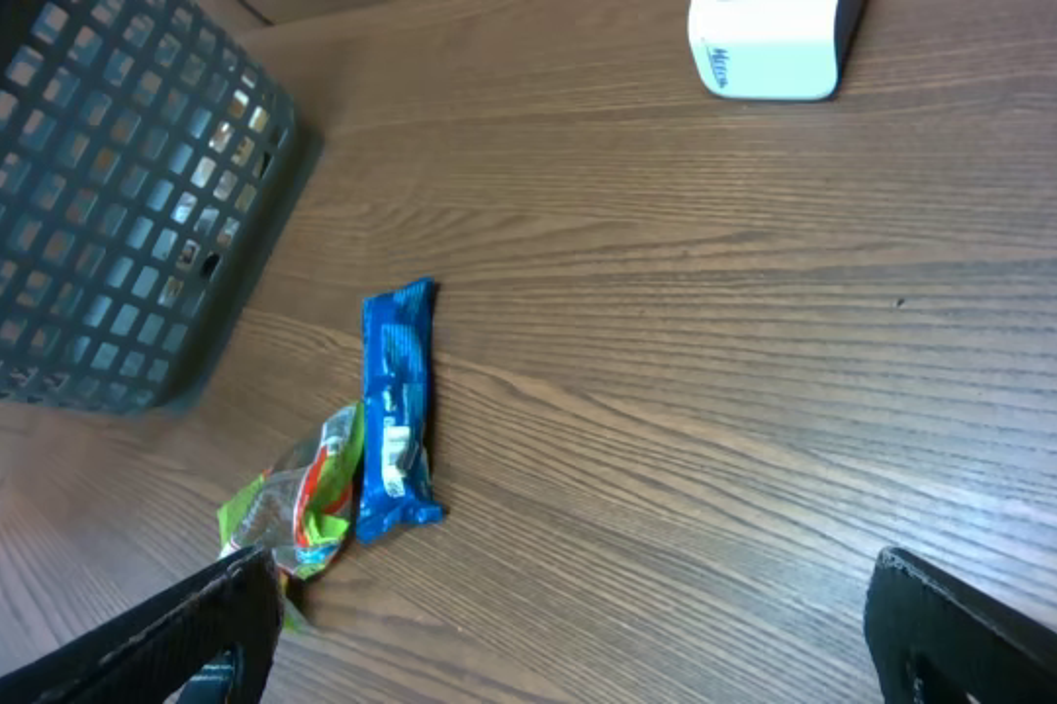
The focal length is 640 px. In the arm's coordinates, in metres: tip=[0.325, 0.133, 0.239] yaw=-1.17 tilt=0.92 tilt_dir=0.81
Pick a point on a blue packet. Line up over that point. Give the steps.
Blue packet: at (394, 501)
Going straight down, the gripper lands at: (817, 602)
Offset right in the picture ≈ -0.244 m
Offset up in the picture ≈ 0.061 m
Picture right, in the arm's axes = (cos(yaw), sin(yaw)) = (cos(-1.17), sin(-1.17)) = (0.390, -0.921)
Picture up, in the arm's axes = (-sin(yaw), cos(yaw)) = (0.921, 0.390)
Move = offset right × picture right + offset up × picture up = -0.244 × (0.390, -0.921) + 0.061 × (0.921, 0.390) = (-0.039, 0.249) m
Target = tip + move = (0.325, 0.133) + (-0.039, 0.249) = (0.286, 0.382) m
Length of the move = √((-0.039)² + 0.249²) = 0.252 m
Lined up already (within 0.02 m)? 0.252 ≥ 0.02, so no
